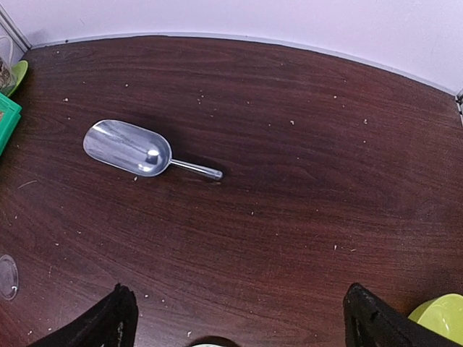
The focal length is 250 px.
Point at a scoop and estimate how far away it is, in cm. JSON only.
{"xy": [134, 150], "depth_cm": 27.2}
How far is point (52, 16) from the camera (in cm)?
41.3
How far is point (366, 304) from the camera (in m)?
0.073
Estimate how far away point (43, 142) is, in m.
0.349
